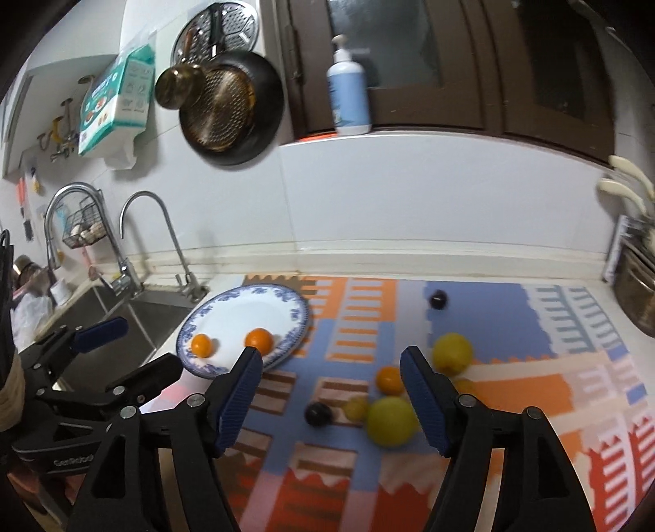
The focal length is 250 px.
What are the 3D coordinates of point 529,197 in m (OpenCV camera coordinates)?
(0.350, -0.149, 0.324)

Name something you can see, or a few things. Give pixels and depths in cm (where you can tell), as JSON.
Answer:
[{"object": "frying pan", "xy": [231, 111], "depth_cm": 31.9}, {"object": "faucet", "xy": [175, 237]}]

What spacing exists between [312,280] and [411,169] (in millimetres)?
261

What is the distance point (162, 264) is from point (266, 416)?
0.575 m

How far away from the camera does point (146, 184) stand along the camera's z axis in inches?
18.82

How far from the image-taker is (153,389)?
0.100 meters

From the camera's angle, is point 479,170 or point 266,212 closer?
point 479,170

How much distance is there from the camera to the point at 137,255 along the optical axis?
0.622 m

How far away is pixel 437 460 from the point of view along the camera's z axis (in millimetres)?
176

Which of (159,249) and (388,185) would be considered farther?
(159,249)

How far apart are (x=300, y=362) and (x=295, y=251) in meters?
0.247

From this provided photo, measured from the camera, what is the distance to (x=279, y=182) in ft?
1.388

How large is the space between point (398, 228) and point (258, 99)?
0.324m

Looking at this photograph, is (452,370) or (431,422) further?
(452,370)

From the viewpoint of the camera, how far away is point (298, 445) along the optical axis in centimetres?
21.1

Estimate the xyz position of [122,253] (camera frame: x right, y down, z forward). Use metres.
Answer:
(-0.570, -0.077, 0.510)

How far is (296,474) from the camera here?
18.4 centimetres

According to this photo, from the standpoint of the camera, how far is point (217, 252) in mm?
537
